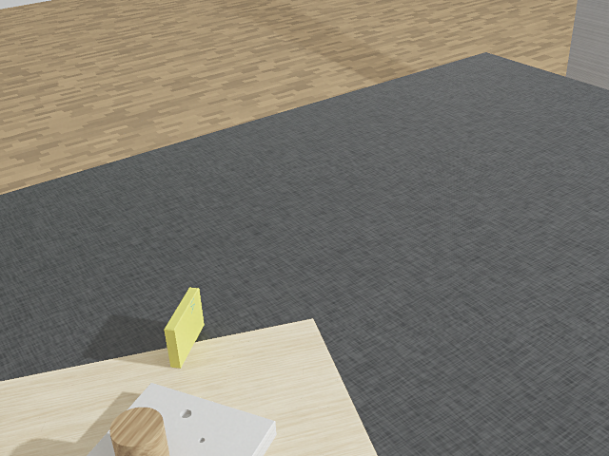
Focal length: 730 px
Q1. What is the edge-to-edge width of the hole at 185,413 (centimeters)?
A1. 0.9 cm

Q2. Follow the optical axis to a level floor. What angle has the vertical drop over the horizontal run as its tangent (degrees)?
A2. 31 deg

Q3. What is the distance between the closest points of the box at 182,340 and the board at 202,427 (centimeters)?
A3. 3.4 cm

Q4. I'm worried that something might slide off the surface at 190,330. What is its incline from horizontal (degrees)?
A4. 90 deg

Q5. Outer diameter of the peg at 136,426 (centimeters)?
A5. 3.6 cm

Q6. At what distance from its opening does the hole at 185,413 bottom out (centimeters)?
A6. 0.5 cm

